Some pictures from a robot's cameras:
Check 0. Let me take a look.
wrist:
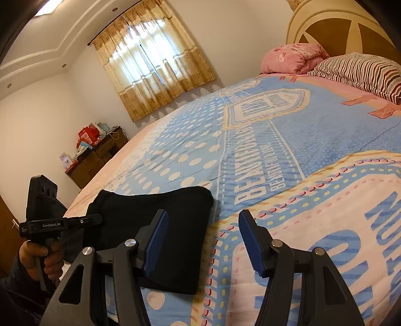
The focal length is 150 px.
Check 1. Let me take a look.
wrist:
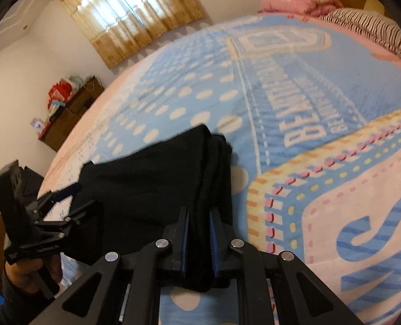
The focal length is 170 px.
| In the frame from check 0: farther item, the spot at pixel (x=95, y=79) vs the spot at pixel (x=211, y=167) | the spot at pixel (x=95, y=79) |
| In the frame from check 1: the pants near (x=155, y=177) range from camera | 15 cm |
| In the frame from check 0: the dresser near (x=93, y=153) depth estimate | 180 cm |
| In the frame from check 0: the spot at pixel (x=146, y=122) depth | 242 cm |
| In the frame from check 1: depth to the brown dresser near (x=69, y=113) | 151 cm |
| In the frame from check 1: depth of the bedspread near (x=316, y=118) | 14 cm |
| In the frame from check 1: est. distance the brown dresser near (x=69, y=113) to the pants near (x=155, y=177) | 218 cm |
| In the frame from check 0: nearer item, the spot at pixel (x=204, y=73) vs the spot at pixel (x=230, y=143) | the spot at pixel (x=230, y=143) |
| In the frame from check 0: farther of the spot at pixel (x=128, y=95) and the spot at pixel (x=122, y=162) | the spot at pixel (x=128, y=95) |
